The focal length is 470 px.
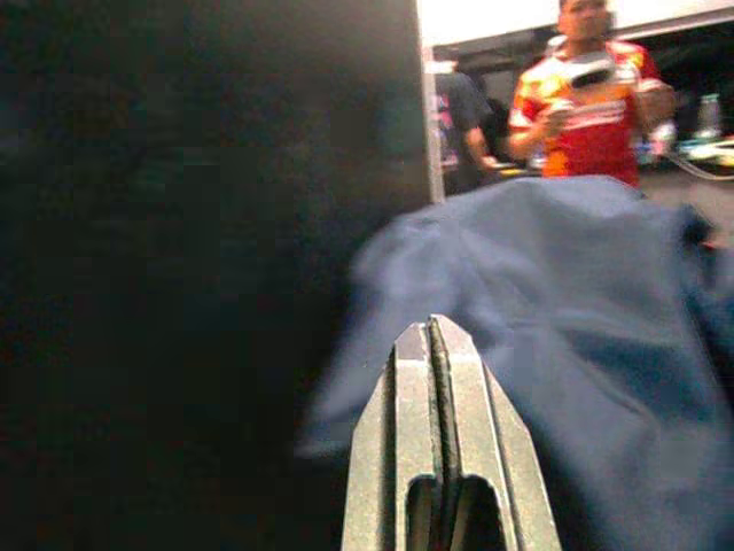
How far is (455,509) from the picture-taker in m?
0.067

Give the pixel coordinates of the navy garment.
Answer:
(551, 299)

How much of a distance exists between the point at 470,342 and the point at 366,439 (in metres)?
0.030

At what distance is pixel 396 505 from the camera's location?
61 mm

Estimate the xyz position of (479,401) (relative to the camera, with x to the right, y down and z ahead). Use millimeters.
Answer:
(18, 21, 76)

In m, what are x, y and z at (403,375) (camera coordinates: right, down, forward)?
(0.006, 0.017, 0.080)

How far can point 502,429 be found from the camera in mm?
72

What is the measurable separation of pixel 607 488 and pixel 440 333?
0.050m

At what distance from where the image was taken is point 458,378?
80 millimetres

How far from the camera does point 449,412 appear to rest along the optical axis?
74 mm

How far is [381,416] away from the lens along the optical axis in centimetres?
7.5

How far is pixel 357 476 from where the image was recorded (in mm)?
67

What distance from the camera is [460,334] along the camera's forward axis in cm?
9.3
